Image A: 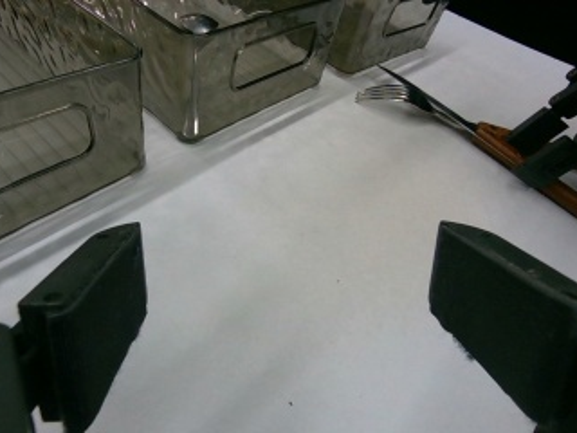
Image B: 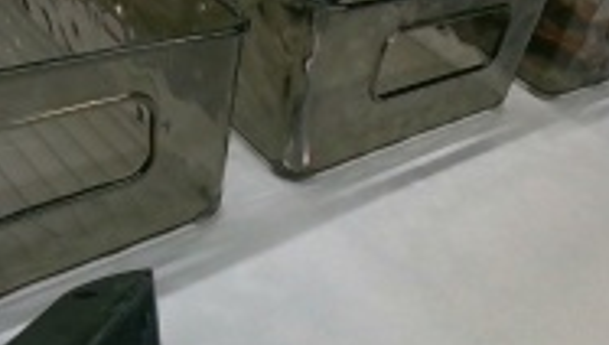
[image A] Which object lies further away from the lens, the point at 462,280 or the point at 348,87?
The point at 348,87 lies farther out.
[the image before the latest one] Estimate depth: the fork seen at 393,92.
About 34.9 centimetres.
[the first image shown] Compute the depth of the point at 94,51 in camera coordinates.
Depth: 21.6 centimetres.
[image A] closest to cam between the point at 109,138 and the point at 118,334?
The point at 118,334, by the look of it.
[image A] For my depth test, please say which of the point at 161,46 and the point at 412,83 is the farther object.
That's the point at 412,83.
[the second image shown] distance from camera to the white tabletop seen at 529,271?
Estimated at 27.3 centimetres.
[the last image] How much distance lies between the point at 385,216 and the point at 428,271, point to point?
~3.2 centimetres
